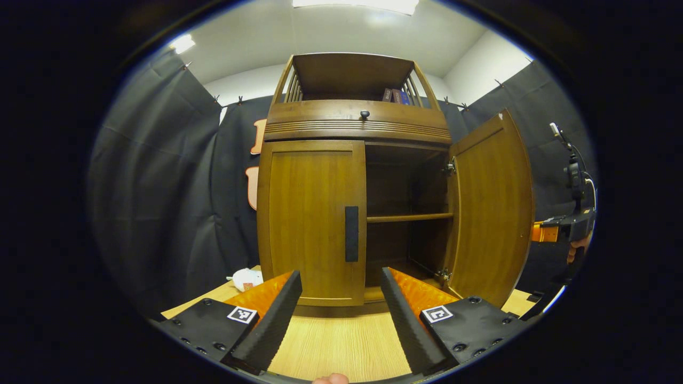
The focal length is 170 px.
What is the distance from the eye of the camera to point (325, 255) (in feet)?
1.340

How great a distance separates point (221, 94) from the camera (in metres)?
1.184

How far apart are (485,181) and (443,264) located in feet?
1.089

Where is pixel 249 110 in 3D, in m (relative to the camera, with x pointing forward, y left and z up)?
(1.054, 0.710, 0.753)

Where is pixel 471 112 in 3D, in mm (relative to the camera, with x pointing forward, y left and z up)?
(956, -1115, 789)

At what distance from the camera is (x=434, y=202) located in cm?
54.5

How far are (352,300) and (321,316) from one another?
5.59 inches

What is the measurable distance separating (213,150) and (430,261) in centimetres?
146.6

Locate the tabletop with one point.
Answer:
[341,346]

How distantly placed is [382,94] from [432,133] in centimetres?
59.2

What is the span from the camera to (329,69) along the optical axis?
64.4 centimetres

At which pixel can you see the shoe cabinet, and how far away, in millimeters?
(352, 159), 427 millimeters

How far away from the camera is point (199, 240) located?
0.744 m

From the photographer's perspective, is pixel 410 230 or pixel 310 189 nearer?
pixel 310 189

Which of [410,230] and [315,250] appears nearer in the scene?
[315,250]

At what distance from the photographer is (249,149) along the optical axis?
1009mm

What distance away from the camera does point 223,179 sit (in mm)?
971

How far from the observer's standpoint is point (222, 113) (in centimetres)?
103.7

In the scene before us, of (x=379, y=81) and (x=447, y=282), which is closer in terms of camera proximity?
(x=447, y=282)
